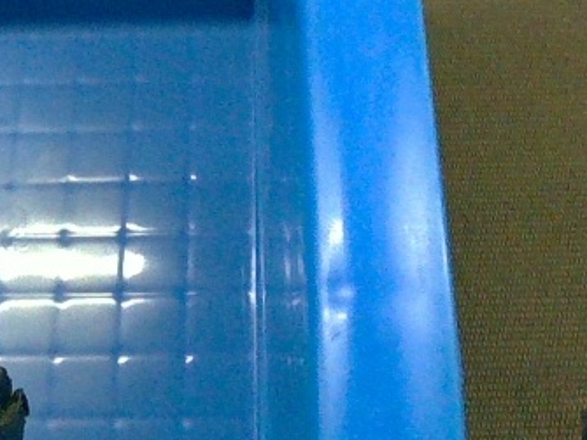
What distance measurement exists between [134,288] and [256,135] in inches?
2.83

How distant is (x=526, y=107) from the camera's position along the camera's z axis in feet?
0.942

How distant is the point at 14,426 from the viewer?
0.086 metres

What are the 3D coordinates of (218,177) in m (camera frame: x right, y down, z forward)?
(-0.027, -0.015, 0.254)

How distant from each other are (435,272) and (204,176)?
0.587 ft

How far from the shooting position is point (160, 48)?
27.2 centimetres

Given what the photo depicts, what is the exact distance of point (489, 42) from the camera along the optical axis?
11.82 inches

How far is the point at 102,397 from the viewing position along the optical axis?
22.3cm

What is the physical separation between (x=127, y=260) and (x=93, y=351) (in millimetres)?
33

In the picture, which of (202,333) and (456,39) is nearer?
(202,333)

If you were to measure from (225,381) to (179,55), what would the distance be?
0.415 feet

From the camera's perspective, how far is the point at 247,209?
250 millimetres

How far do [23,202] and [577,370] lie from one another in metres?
0.202

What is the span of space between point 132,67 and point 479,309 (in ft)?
0.515

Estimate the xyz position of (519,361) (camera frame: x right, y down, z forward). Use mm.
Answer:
(77, 49, 244)

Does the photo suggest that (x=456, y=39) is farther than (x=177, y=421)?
Yes

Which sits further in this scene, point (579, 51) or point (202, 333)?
point (579, 51)

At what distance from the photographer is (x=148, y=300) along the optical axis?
9.29 inches

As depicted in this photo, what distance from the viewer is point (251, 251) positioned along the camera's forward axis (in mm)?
244

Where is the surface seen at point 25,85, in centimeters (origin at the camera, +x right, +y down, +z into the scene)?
(-10.3, -5.2, 26.5)

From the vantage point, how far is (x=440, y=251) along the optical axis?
8.3 cm
